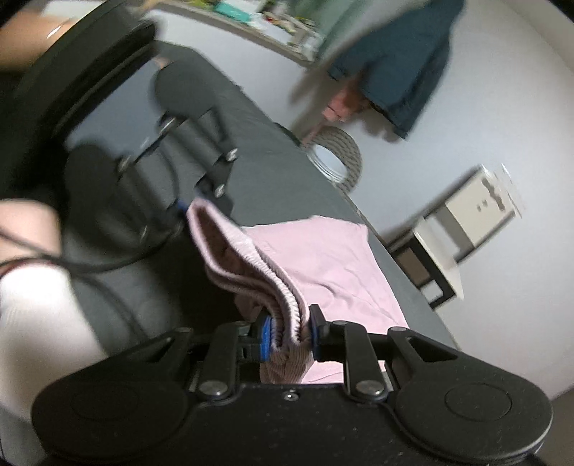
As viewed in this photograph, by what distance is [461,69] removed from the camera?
1.06m

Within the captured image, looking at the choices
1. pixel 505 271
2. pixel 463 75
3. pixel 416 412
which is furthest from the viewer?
pixel 505 271

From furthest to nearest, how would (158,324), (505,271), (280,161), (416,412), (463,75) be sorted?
(505,271), (463,75), (280,161), (158,324), (416,412)

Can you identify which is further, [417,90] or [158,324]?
[417,90]

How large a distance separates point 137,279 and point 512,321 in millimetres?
2065

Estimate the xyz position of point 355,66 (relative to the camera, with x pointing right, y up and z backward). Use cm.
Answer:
(28.7, 81.5, -96.5)

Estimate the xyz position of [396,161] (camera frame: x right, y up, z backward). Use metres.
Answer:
(0.652, 0.544, -1.510)

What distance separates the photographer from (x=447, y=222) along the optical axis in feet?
4.65

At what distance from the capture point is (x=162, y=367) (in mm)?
63

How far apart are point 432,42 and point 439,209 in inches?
37.99

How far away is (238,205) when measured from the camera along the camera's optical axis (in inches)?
14.67

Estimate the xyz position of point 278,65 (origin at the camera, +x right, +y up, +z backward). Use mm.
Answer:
(-60, 876, -1056)

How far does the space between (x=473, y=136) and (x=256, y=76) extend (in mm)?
1248

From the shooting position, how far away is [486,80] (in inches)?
39.66

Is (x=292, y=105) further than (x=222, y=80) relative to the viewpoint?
Yes

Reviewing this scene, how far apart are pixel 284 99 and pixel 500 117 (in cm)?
129.8

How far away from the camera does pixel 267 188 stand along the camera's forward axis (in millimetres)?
444

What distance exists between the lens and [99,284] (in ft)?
0.63

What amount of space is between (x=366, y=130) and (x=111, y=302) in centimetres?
167.8

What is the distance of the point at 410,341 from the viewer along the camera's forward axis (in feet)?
0.26

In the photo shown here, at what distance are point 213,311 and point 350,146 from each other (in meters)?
1.61

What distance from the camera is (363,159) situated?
1615 millimetres

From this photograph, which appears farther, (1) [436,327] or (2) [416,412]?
(1) [436,327]
